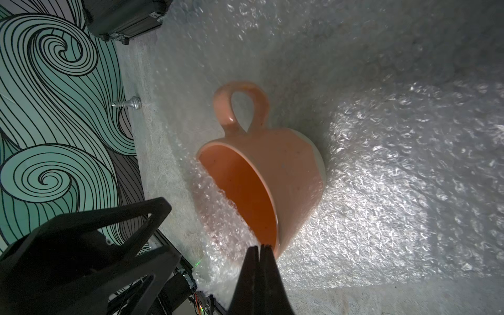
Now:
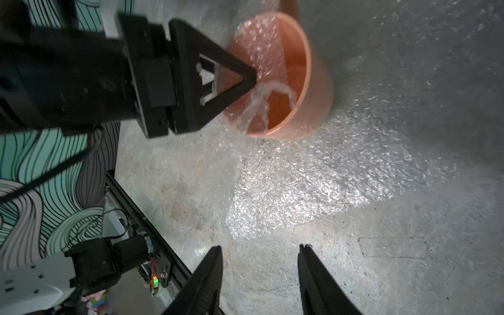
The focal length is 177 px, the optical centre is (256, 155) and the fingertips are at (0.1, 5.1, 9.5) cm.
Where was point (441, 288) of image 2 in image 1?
out of view
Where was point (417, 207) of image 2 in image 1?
[447, 295]
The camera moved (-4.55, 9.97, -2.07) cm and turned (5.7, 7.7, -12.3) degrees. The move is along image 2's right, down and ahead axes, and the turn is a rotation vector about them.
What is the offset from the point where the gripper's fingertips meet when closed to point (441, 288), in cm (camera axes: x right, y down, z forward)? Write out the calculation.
Match in image 1: out of view, so can't triangulate
Estimated depth ≈ 15.7 cm
Right of the camera ≈ 16.4 cm
Down from the camera ≈ 11.1 cm
Offset = (right, down, depth) − fingertips = (16.4, 11.1, 15.7) − (0.1, 5.1, 9.5) = (16.3, 6.0, 6.2) cm
Between the fingers? no
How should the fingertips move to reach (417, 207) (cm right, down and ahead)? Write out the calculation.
Match in image 1: (447, 295)
Lens distortion: small
With the camera's turn undone = (447, 295) rotated by (-5.7, -7.7, 12.3) degrees = (383, 342)
Shift in y = 342 − 207 = 135 px
Pixels from centre = 342 − 155 = 187 px
Depth = (focal length × move down − pixels from centre × move ahead) ÷ shift = (177 × 9.97 − 187 × (-2.07)) ÷ 135 = (1764.69 − (-387.09)) ÷ 135 = 2151.78 ÷ 135 = 15.9 cm
Right of the camera ≈ 14.5 cm
Down from the camera ≈ 4.4 cm
Offset = (right, down, depth) − fingertips = (14.5, 4.4, 15.9) − (0.1, 5.1, 9.5) = (14.4, -0.7, 6.4) cm
Between the fingers? no
